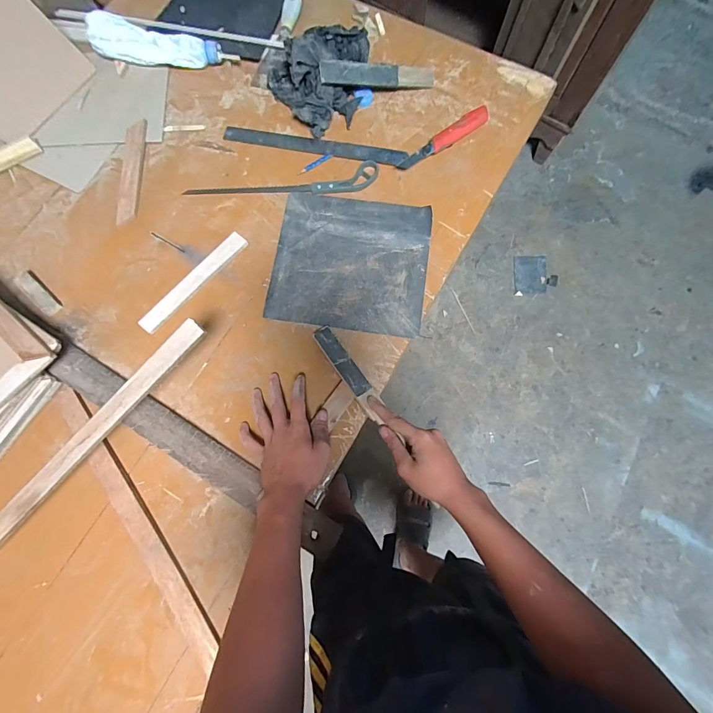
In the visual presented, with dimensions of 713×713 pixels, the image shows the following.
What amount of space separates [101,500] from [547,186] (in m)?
1.76

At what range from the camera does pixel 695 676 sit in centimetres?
109.6

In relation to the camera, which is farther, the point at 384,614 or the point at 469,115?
the point at 469,115

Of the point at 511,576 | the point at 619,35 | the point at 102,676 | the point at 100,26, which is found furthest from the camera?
the point at 619,35

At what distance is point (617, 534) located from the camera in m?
1.21

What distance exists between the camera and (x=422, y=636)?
41.7 cm

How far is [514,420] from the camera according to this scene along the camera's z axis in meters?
1.30

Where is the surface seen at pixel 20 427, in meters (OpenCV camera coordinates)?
(-0.478, 0.101, 0.516)

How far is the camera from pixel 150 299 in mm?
578

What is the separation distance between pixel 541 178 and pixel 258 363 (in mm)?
1529

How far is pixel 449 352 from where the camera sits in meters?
1.36

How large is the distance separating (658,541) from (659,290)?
2.969 ft

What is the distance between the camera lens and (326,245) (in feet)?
1.94

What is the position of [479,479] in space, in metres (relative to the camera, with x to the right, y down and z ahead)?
(0.424, 0.424, 1.249)

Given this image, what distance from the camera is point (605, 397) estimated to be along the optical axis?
1.31 metres

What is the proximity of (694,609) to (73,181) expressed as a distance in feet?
6.47

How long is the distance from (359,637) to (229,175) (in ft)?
2.38

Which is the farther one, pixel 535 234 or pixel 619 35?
pixel 535 234

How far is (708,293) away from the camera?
1368 millimetres

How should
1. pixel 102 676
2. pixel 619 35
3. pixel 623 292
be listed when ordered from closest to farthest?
pixel 102 676
pixel 619 35
pixel 623 292

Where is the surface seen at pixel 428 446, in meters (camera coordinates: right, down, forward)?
(0.091, 0.115, 0.461)

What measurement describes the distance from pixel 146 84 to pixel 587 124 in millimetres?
1677

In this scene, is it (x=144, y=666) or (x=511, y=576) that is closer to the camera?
(x=511, y=576)
